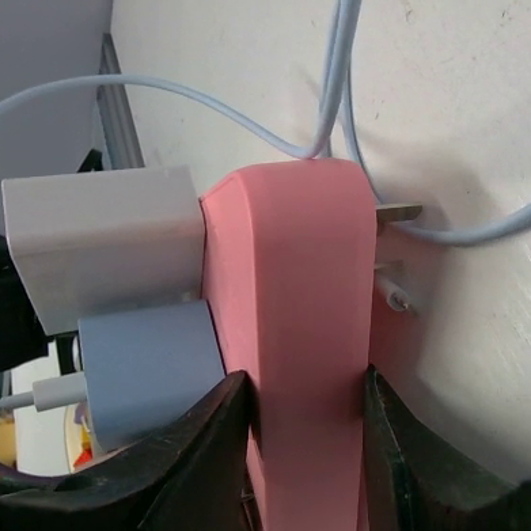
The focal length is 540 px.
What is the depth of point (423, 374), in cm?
14.4
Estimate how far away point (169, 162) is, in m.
0.364
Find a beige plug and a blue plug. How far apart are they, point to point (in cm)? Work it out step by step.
Beige plug: at (103, 239), depth: about 15.5 cm
Blue plug: at (144, 368), depth: about 17.0 cm
Difference in the image plane: about 4.0 cm
Depth difference = 17.0 - 15.5 = 1.5 cm
Total distance = sqrt(difference in the image plane^2 + depth difference^2) = sqrt(4.0^2 + 1.5^2) = 4.3 cm
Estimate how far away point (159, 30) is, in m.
0.364
